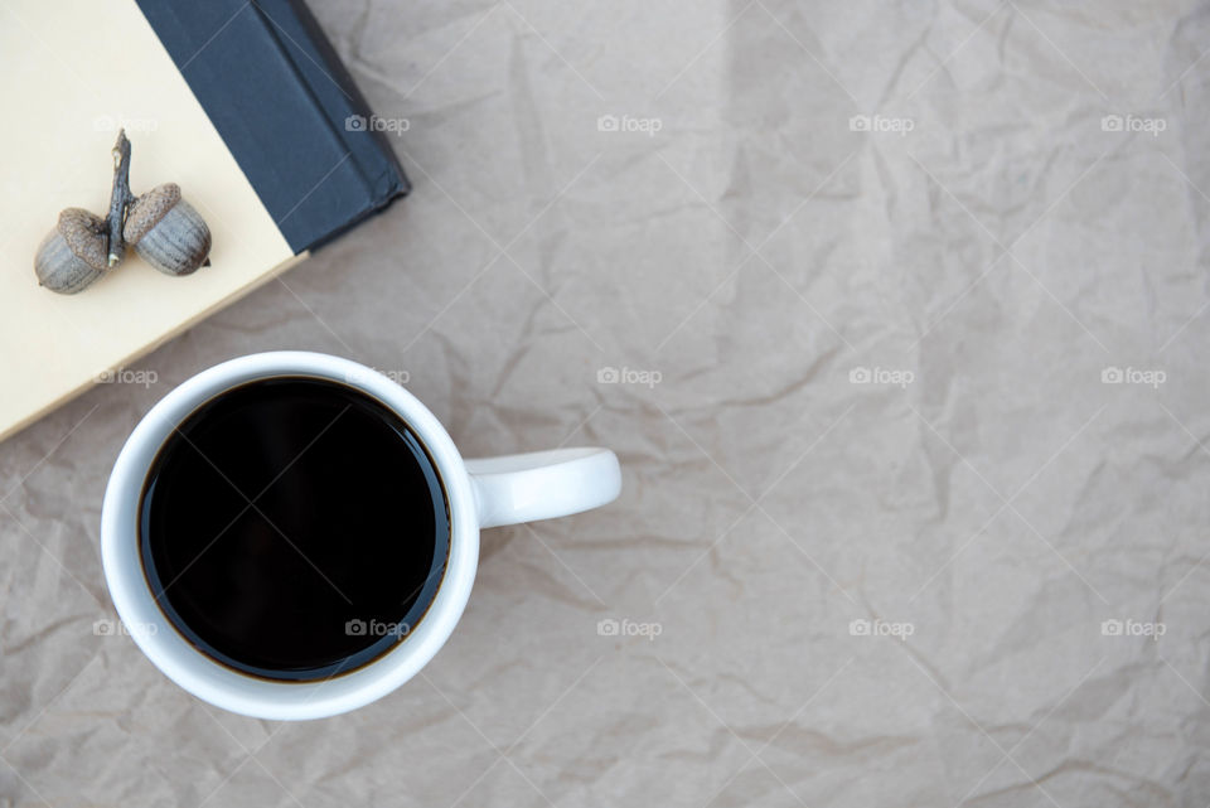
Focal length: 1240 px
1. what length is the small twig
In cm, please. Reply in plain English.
The object referred to as the small twig is roughly 3.6cm long.
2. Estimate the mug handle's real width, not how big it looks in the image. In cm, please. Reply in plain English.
The width of the mug handle is 1.5cm.
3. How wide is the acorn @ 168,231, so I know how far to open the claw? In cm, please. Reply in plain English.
The acorn @ 168,231 is roughly 1.9cm across.
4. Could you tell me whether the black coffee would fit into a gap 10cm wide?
yep
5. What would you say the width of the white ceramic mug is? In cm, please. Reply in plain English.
The width across the white ceramic mug works out to 7.6cm.
